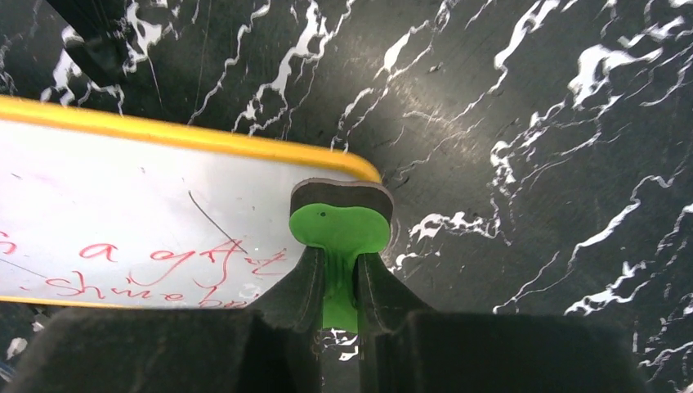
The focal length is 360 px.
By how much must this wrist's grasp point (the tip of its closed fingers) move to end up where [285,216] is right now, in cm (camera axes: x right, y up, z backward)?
(-1.9, 1.0, -0.7)

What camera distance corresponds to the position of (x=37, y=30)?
0.826 ft

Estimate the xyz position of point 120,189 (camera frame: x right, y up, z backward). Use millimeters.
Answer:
(-89, 4, -138)

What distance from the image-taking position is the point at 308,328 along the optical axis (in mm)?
70

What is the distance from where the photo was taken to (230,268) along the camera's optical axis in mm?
196

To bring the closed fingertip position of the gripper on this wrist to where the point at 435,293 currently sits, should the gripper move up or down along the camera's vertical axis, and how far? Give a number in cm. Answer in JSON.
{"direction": "down", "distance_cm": 5.6}

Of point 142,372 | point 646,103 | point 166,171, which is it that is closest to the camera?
point 142,372

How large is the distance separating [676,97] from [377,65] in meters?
0.198

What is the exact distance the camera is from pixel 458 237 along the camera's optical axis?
26.6 centimetres

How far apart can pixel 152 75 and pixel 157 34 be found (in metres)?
0.028

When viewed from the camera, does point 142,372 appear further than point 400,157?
No

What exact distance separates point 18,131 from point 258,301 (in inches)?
3.93

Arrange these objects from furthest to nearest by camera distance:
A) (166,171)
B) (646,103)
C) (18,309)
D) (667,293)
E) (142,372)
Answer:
(18,309)
(667,293)
(646,103)
(166,171)
(142,372)

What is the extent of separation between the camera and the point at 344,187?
12.2 cm

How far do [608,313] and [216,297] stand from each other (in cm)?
29.2

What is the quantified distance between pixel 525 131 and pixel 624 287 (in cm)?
14.5

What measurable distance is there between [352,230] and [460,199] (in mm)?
160

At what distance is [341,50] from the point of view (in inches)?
9.46

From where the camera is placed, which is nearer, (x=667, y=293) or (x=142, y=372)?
(x=142, y=372)

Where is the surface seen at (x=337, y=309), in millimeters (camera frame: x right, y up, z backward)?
(-4, -42, -136)

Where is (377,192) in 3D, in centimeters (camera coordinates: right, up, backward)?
(1.1, 0.3, -12.2)

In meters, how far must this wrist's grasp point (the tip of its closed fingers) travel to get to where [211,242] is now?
0.064

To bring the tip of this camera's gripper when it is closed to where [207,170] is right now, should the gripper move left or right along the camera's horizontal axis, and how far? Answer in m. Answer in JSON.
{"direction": "left", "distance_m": 0.043}

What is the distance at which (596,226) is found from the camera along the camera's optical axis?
0.256 meters

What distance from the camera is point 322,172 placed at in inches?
5.07

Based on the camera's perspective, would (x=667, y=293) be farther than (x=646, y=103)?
Yes

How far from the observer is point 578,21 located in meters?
0.226
